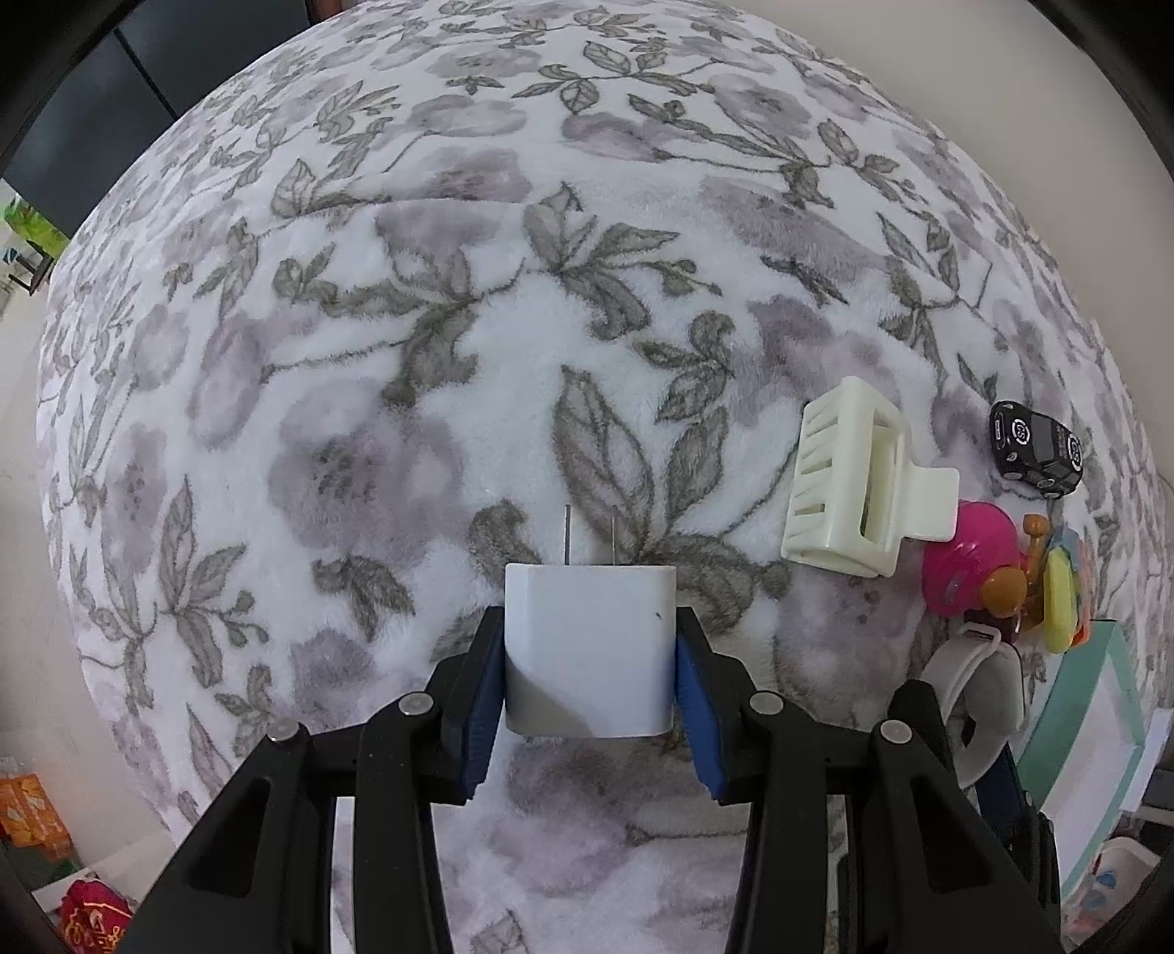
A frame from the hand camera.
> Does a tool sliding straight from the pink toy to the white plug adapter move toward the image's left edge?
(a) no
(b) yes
b
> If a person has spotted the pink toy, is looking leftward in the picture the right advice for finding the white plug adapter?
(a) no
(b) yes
b
